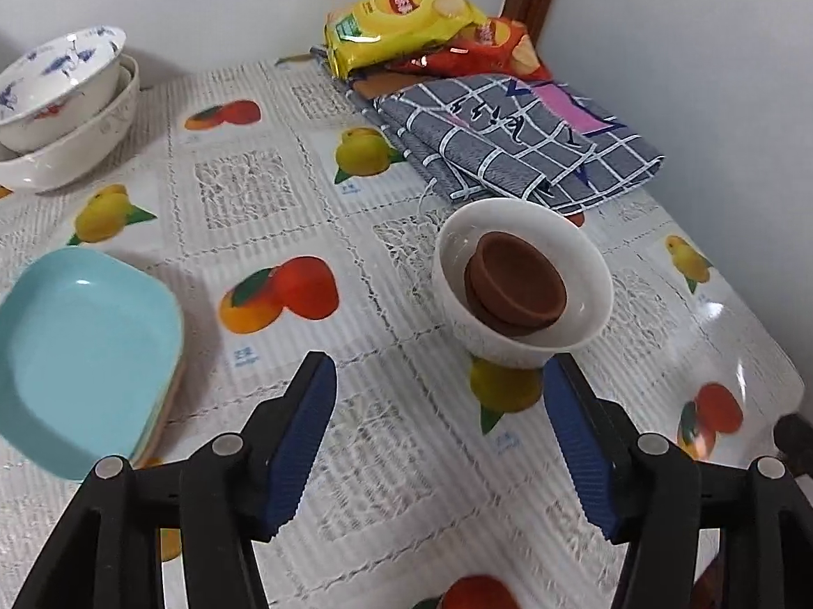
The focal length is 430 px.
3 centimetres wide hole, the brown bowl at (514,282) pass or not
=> No
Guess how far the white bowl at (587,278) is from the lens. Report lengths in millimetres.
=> 288 millimetres
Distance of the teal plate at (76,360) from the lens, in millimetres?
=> 194 millimetres
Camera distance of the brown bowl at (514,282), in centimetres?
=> 26.5 centimetres
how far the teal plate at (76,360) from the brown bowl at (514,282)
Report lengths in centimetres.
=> 29.1 centimetres
